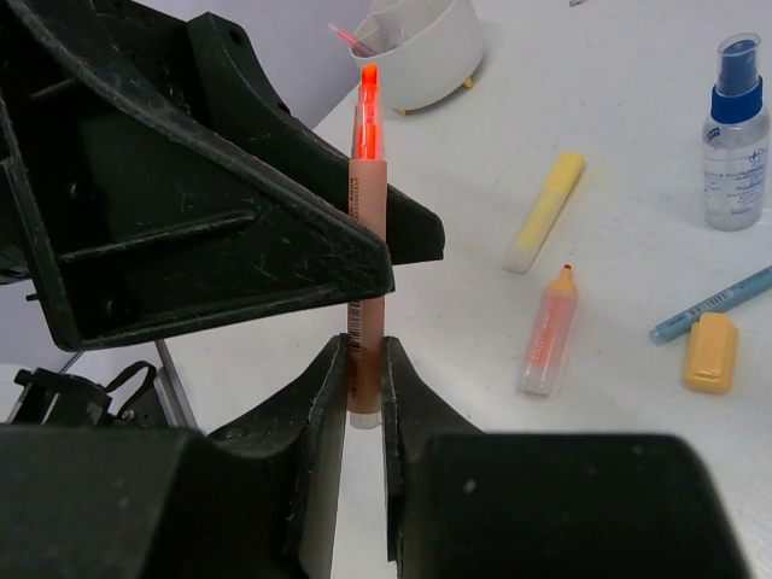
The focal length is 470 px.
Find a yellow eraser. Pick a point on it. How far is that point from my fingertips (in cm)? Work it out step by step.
Where the fingertips would meet: at (366, 349), depth ≈ 14.9 cm
Yellow eraser: at (708, 373), depth ≈ 26.4 cm
Ahead = object depth − fingertip depth = 26.4 − 14.9 = 11.5 cm
Right of the fingertips ≈ 18.8 cm
Down from the fingertips ≈ 2.7 cm
Straight-line distance = √(ahead² + right² + down²) = √(11.5² + 18.8² + 2.7²) = 22.2 cm
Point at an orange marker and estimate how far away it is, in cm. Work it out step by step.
Position in the image: (559, 302)
Opposite edges: (535, 325), (567, 334)
Size in the image = √((567 − 535)² + (334 − 325)²) = 33 px
True size ≈ 2.3 cm
Distance from the camera = focal length × true size ÷ size in the image = 470 × 2.3 ÷ 33 = 32.8 cm
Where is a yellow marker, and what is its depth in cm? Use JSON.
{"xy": [569, 165], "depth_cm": 39.7}
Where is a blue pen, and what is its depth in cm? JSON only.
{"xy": [746, 288], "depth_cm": 28.4}
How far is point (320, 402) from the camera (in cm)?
9.2
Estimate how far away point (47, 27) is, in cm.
10.3
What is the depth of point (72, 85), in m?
0.111
